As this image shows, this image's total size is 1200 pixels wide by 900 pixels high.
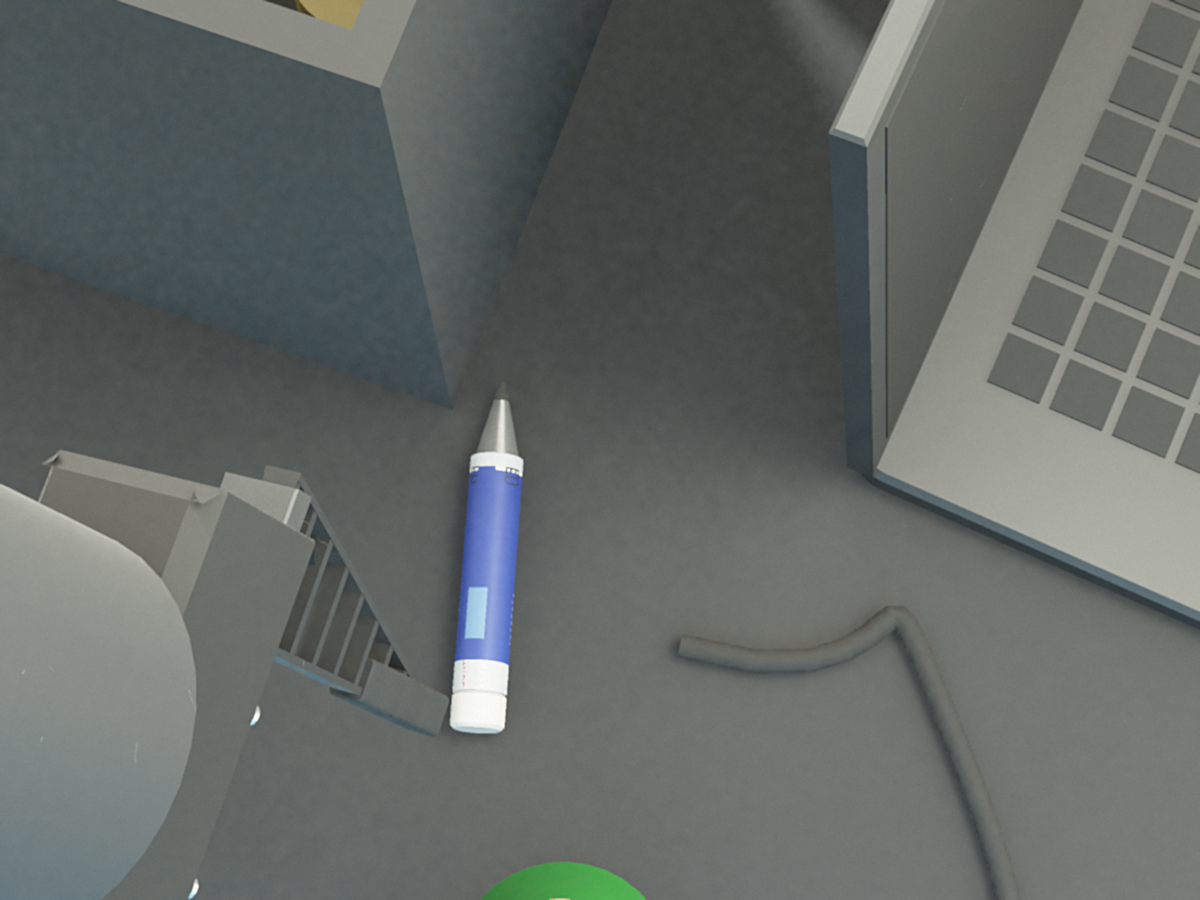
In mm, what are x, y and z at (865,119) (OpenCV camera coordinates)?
(51, -64, 425)

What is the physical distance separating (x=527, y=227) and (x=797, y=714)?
16.3 cm

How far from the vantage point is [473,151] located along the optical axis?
1.762 feet

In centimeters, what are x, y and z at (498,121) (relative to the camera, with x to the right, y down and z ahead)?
(-2.6, -8.3, 55.6)

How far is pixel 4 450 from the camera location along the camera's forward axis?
0.63 metres

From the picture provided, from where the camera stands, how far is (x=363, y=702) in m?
0.48

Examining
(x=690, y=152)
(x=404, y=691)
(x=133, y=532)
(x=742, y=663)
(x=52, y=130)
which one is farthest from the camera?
(x=690, y=152)

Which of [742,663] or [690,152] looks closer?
[742,663]

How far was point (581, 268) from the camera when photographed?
2.126 ft

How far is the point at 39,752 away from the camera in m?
0.34

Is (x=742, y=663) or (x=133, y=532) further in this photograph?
(x=742, y=663)

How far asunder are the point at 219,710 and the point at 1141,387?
0.32 metres

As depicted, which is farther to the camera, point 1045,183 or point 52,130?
point 1045,183

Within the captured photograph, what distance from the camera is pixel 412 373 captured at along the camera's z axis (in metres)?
0.61

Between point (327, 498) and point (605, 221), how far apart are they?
0.12 metres

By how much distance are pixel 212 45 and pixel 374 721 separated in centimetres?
23.7

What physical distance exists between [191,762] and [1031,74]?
0.32 metres

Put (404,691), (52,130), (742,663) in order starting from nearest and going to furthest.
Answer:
(404,691) < (52,130) < (742,663)

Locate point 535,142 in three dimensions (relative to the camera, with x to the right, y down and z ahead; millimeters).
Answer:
(-18, -87, 621)

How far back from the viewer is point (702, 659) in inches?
24.09

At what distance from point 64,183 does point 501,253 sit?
0.13 m

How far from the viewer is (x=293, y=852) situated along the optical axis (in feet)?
1.98

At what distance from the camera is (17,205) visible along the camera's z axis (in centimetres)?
59.3
